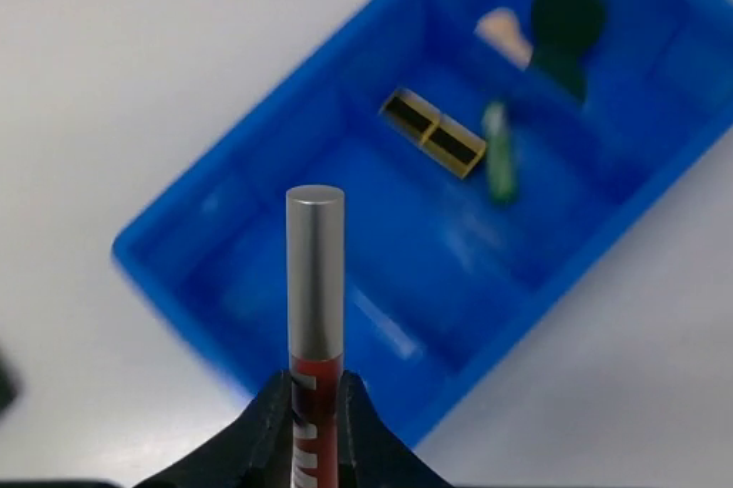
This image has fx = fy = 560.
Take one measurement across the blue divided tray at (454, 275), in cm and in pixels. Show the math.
True span: about 19.4 cm
Opposite edges: (331, 37), (574, 280)
Span in pixels = sqrt((574 - 331)^2 + (280 - 37)^2) = 344 px
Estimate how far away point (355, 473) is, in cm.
8.2
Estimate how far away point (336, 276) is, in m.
0.128
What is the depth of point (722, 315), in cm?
35.3
